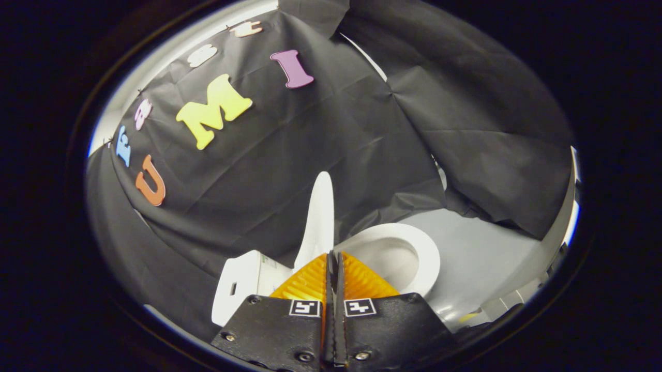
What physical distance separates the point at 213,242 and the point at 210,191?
45.2 centimetres

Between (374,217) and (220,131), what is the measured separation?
117.3 centimetres

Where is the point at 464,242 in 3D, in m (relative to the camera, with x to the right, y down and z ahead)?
(0.699, 0.338, 0.647)

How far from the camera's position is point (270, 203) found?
0.92 m

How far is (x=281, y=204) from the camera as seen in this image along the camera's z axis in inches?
37.28

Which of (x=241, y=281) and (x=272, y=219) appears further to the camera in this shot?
(x=272, y=219)

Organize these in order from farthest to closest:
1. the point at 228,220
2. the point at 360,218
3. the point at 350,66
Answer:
the point at 360,218 > the point at 228,220 > the point at 350,66

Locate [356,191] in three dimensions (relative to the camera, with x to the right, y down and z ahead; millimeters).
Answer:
(135, 23, 1079)

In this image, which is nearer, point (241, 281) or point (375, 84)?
point (241, 281)

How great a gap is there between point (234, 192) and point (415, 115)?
3.580ft

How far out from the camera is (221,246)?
2.956ft

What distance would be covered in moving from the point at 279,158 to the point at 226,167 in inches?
11.84

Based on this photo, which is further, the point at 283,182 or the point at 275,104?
the point at 283,182

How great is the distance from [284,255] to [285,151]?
33.90 inches

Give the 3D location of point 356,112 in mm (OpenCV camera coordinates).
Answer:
(111, -473, 819)

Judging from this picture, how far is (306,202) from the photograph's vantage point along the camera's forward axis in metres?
1.00

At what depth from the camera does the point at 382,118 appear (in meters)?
0.82

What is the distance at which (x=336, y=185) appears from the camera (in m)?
1.02

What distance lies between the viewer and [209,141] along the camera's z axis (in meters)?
0.64

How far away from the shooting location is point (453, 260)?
23.98 inches

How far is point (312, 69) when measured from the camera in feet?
2.15

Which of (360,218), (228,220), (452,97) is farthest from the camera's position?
(360,218)

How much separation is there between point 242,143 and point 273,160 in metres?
0.20
